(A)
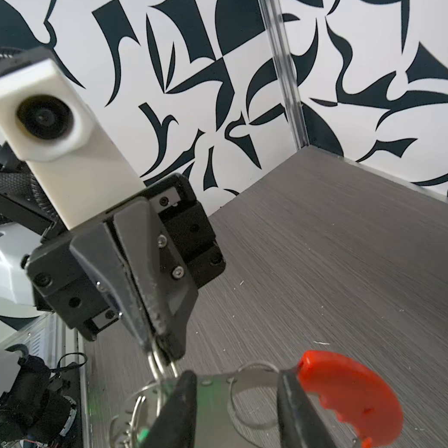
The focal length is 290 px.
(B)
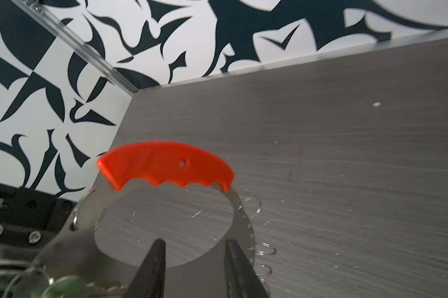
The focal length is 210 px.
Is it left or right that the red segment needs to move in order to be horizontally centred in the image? right
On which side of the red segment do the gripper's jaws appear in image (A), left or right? left
